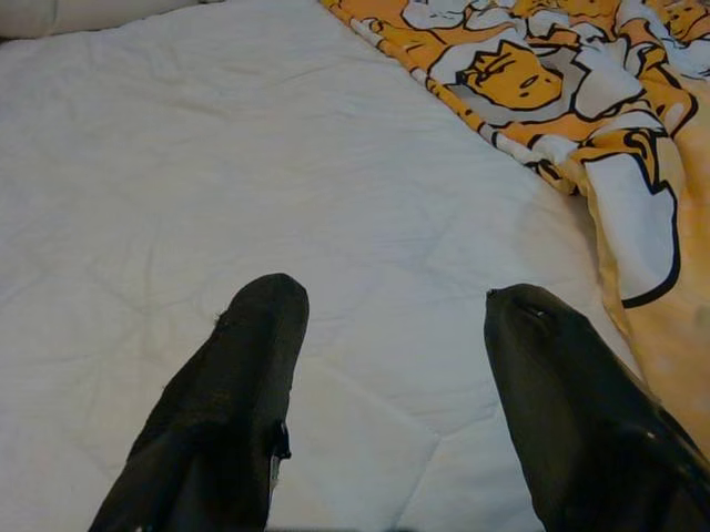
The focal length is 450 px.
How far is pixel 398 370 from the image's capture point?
11.88 inches

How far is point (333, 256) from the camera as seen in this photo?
0.380 meters

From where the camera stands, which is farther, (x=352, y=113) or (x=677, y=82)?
(x=352, y=113)

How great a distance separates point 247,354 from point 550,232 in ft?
1.155

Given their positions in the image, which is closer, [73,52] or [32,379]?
[32,379]

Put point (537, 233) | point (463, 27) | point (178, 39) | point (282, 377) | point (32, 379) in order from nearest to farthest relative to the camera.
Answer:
1. point (282, 377)
2. point (32, 379)
3. point (537, 233)
4. point (463, 27)
5. point (178, 39)

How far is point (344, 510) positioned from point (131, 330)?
0.206 meters

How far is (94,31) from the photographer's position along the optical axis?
3.008 ft

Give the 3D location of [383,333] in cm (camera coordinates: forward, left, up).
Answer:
(32.2, -1.7, -4.5)

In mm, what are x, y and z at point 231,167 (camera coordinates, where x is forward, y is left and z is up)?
(497, 140, 111)

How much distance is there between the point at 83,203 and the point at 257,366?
1.631 feet

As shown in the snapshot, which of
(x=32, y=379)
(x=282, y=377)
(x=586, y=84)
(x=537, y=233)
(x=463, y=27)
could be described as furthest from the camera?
(x=463, y=27)

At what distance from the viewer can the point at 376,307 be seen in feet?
1.109

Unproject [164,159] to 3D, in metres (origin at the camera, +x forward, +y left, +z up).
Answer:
(0.526, 0.226, 0.128)

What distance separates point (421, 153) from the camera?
0.476 meters

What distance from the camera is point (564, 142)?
0.414m

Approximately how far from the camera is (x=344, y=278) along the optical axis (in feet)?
1.186

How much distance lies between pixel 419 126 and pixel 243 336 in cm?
48.1

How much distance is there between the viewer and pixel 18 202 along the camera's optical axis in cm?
48.9

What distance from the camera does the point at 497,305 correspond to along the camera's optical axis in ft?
0.327

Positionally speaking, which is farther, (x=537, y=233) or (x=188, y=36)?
(x=188, y=36)

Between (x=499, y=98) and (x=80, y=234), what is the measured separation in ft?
1.545

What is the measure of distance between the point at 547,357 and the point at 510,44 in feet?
2.024
